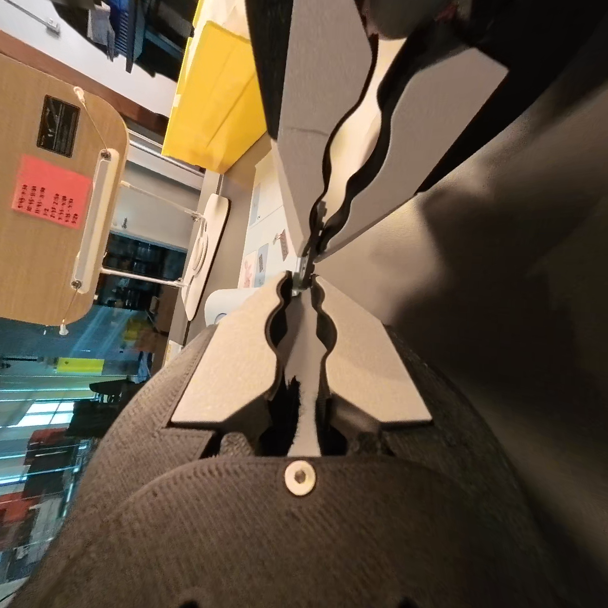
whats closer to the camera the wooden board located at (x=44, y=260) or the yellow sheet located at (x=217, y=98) the yellow sheet
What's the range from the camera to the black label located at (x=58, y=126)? 35.4 centimetres
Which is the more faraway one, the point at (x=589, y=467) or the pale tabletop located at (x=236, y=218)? the pale tabletop located at (x=236, y=218)
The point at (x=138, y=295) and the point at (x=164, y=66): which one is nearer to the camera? the point at (x=164, y=66)
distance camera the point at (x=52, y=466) 330.0 centimetres
